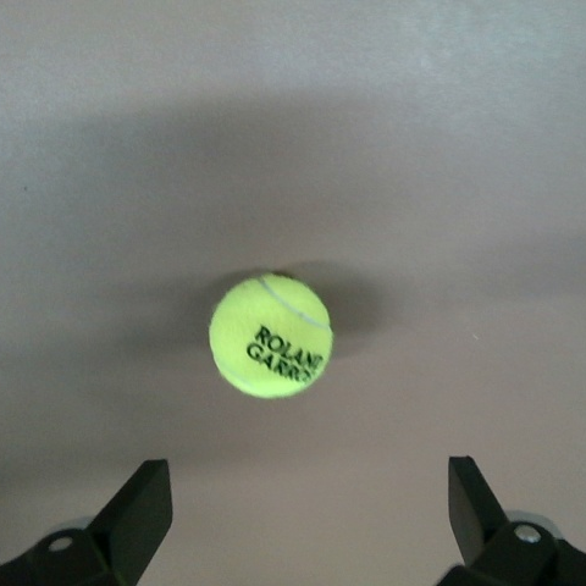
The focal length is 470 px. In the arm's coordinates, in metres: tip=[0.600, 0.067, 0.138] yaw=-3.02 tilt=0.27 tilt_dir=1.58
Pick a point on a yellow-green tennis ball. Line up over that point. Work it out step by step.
Yellow-green tennis ball: at (270, 336)
Where the gripper would land: (324, 337)
Gap right in the picture ≈ -0.026 m
Gap up in the picture ≈ 0.008 m
Picture right, in the arm's axes = (cos(yaw), sin(yaw)) = (cos(-3.02), sin(-3.02)) = (-0.993, -0.121)
Picture up, in the arm's axes = (-sin(yaw), cos(yaw)) = (0.121, -0.993)
Move = gap right × picture right + gap up × picture up = -0.026 × (-0.993, -0.121) + 0.008 × (0.121, -0.993) = (0.027, -0.005) m
Target = tip + move = (0.600, 0.067) + (0.027, -0.005) = (0.627, 0.062) m
Distance to move = √(0.027² + (-0.005)²) = 0.027 m
Lined up to begin with (within 0.02 m)? 0.027 ≥ 0.02, so no
